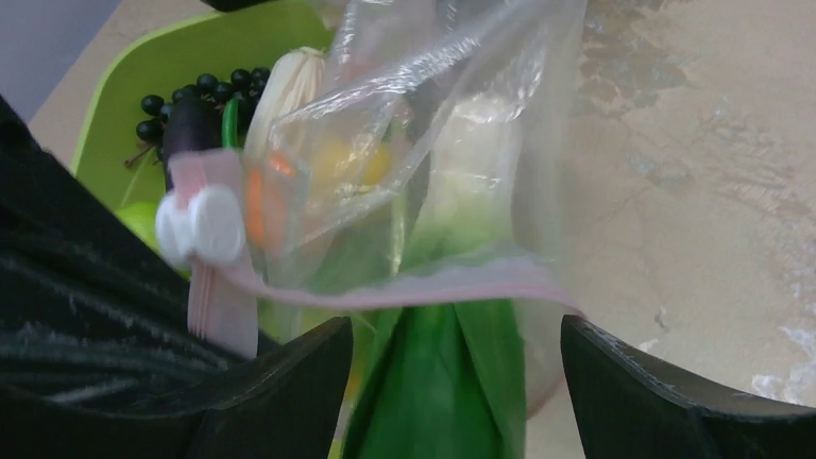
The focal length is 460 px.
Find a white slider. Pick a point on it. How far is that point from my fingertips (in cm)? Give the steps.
Where the fingertips would meet: pixel (451, 323), depth ≈ 14.6 cm
White slider: pixel (201, 227), depth ≈ 8.9 cm
Forward = object depth - fingertip depth = 8.9 - 14.6 = -5.7 cm
Right of the fingertips ≈ -4.7 cm
Down from the fingertips ≈ -3.2 cm
Distance = √(forward² + right² + down²) = √((-5.7)² + (-4.7)² + (-3.2)²) = 8.1 cm
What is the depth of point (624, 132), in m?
0.356
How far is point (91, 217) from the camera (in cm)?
9.0
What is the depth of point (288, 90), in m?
0.382
